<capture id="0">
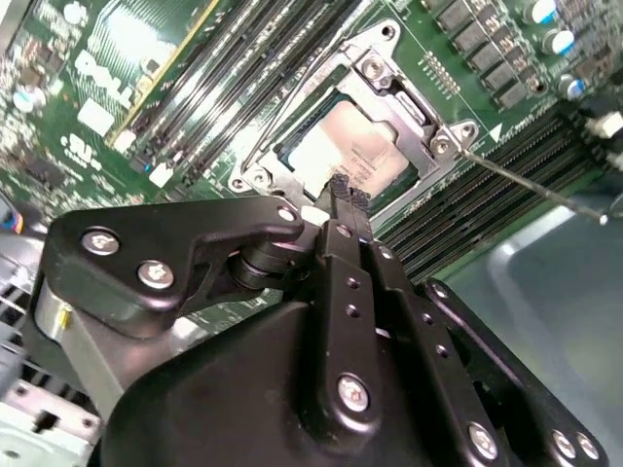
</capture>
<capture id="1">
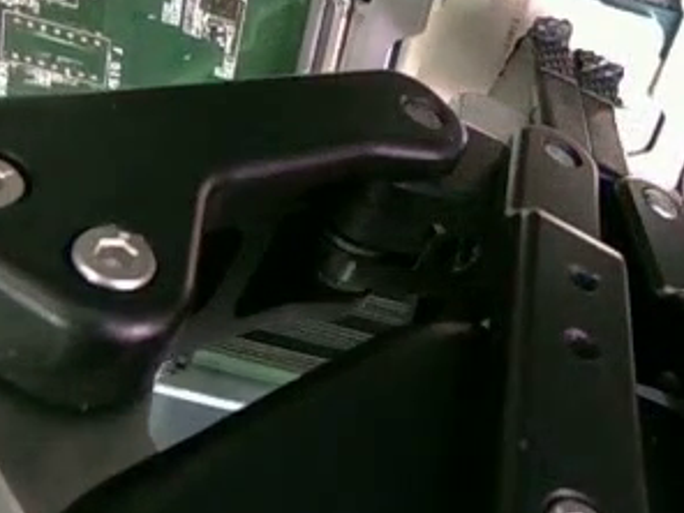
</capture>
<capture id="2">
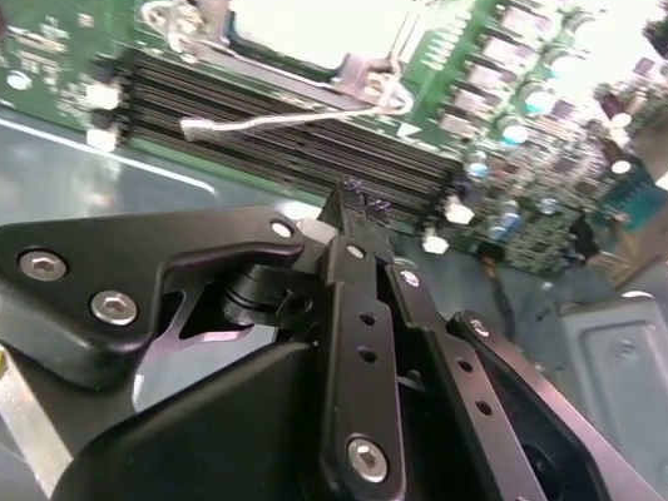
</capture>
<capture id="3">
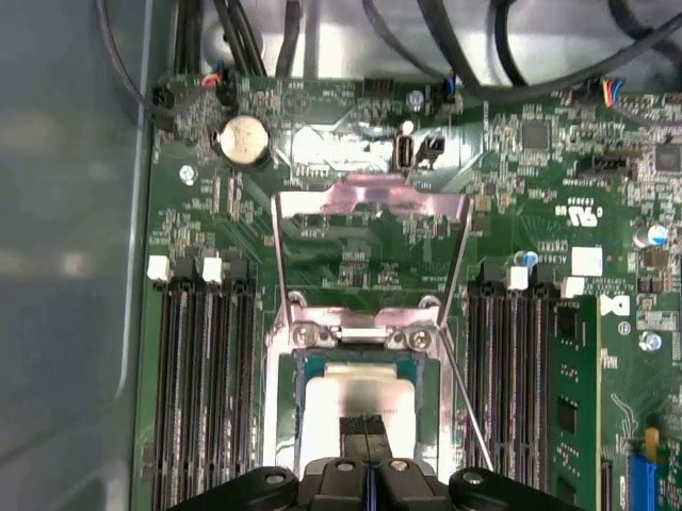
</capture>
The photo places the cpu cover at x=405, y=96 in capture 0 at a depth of 6.3 inches.
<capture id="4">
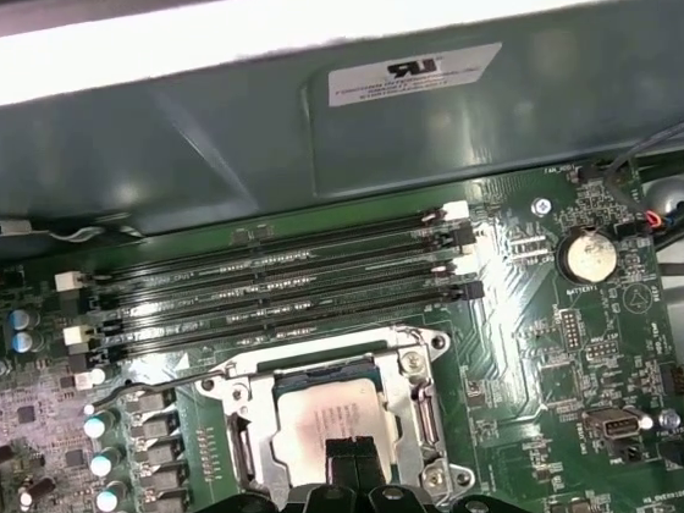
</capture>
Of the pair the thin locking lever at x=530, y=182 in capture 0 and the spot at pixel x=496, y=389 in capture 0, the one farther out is the thin locking lever at x=530, y=182 in capture 0.
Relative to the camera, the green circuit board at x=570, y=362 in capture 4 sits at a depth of 7.8 inches.
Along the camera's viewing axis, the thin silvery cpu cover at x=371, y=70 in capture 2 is 7.1 inches out.
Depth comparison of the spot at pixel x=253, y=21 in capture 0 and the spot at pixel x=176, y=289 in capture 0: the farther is the spot at pixel x=253, y=21 in capture 0.
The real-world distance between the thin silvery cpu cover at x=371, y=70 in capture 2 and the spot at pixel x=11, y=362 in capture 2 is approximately 5.9 inches.
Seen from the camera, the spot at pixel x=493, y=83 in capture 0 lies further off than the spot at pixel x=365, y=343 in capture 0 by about 3.1 inches.
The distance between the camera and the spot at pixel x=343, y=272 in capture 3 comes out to 6.9 inches.
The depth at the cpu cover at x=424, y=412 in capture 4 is 7.4 inches.
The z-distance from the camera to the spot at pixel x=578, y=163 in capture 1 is 4.7 inches.
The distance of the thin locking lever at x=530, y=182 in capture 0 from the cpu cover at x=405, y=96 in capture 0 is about 2.3 inches.
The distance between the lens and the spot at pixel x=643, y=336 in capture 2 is 7.3 inches.
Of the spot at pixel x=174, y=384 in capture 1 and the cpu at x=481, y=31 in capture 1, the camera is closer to the cpu at x=481, y=31 in capture 1.
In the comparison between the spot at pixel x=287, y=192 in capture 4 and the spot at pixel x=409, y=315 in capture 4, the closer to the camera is the spot at pixel x=287, y=192 in capture 4.
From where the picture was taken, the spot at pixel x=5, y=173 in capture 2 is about 7.3 inches away.
